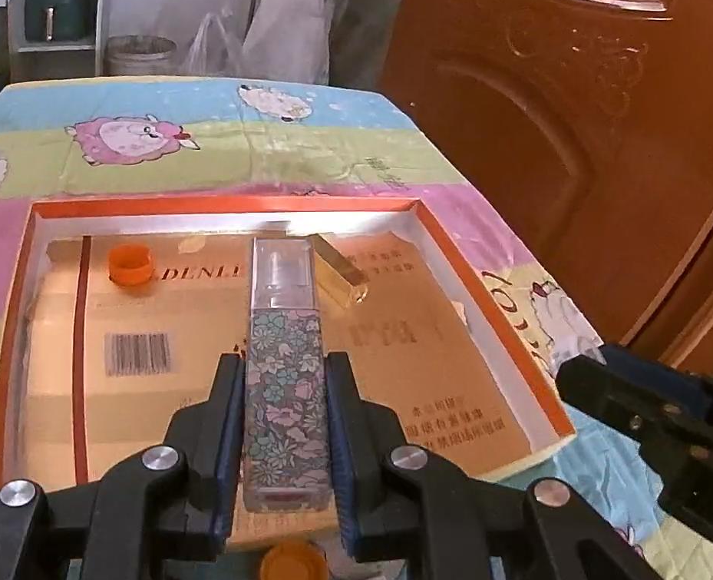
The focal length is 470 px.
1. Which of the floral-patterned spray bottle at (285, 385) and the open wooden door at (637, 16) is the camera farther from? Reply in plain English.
Between the floral-patterned spray bottle at (285, 385) and the open wooden door at (637, 16), the one lying at greater depth is the open wooden door.
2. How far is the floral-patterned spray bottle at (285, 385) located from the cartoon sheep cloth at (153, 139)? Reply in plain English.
From the floral-patterned spray bottle at (285, 385) to the cartoon sheep cloth at (153, 139) it is 0.391 m.
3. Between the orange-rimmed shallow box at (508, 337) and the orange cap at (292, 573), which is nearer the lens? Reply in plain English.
Between the orange cap at (292, 573) and the orange-rimmed shallow box at (508, 337), the one that comes first in depth is the orange cap.
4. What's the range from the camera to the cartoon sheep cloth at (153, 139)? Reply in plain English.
Seen from the camera, the cartoon sheep cloth at (153, 139) lies at a depth of 0.414 m.
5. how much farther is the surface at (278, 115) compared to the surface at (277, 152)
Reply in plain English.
The extra depth of the surface at (278, 115) over the surface at (277, 152) is 0.072 m.
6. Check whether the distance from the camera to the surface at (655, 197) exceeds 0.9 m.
No
